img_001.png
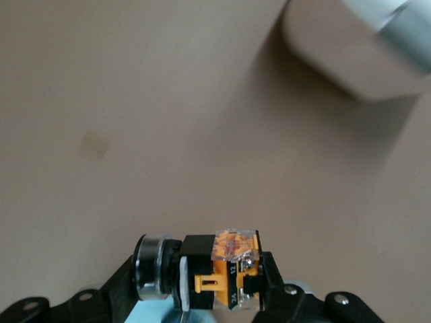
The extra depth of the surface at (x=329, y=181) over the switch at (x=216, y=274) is 251 mm.
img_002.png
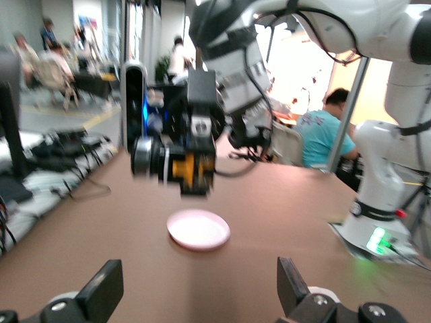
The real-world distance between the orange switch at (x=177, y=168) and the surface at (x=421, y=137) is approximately 626 mm.
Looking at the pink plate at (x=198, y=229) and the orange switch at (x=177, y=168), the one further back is the pink plate.
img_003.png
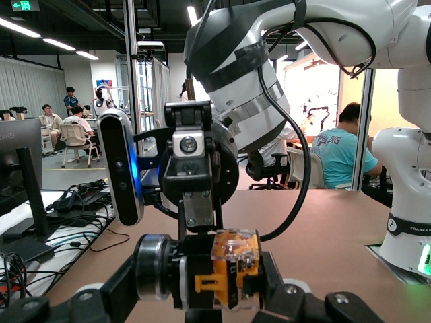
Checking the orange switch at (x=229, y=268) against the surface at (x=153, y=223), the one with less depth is the orange switch at (x=229, y=268).
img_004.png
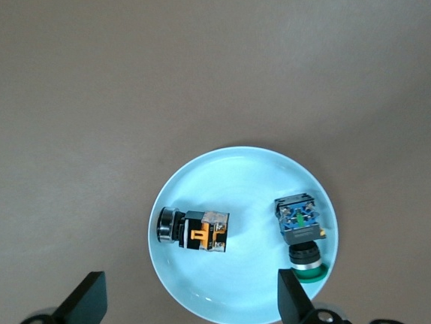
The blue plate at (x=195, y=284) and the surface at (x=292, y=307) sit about 210 mm from each other.
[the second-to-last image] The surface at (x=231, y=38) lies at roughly 291 mm from the camera.
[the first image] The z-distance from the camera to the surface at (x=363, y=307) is 97 mm.
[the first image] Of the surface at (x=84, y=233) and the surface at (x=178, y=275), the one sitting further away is the surface at (x=84, y=233).
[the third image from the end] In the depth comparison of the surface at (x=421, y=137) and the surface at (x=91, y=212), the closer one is the surface at (x=421, y=137).
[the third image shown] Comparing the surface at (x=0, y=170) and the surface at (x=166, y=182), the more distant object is the surface at (x=0, y=170).
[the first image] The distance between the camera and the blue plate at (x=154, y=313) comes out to 323 mm.
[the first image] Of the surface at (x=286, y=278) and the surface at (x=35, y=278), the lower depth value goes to the surface at (x=35, y=278).
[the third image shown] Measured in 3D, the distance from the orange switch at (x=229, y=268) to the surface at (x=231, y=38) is 253 mm.
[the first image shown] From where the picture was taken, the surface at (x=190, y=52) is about 332 mm away.
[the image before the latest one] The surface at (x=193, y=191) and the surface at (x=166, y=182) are 16 mm apart.
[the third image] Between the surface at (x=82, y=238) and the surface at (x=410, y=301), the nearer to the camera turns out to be the surface at (x=410, y=301).
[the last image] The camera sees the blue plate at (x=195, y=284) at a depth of 308 mm.
